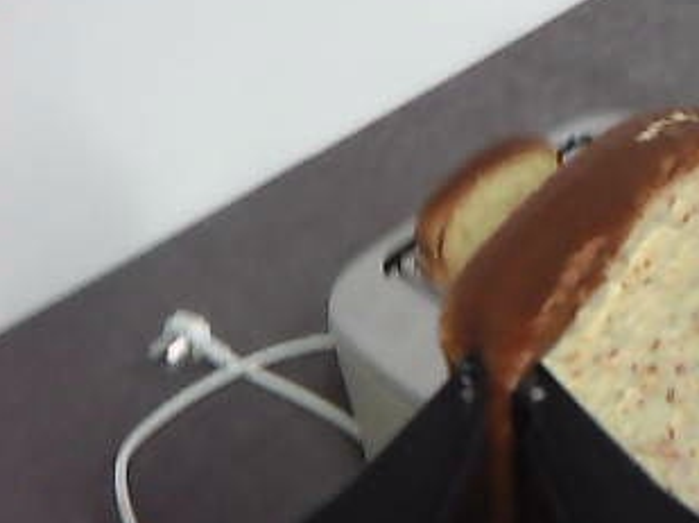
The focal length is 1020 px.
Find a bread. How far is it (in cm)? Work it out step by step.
Position in the image: (507, 173)
Opposite edges: (420, 261), (535, 139)
Span in the image = sqrt((535 - 420)**2 + (261 - 139)**2) = 168 px
True span ~ 9.3 cm
Distance = focal length * true span / span in the image = 1020 * 9.3 / 168 = 56.5 cm
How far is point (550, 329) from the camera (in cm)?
12.7
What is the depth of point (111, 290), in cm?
84.9
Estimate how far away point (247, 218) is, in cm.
90.7
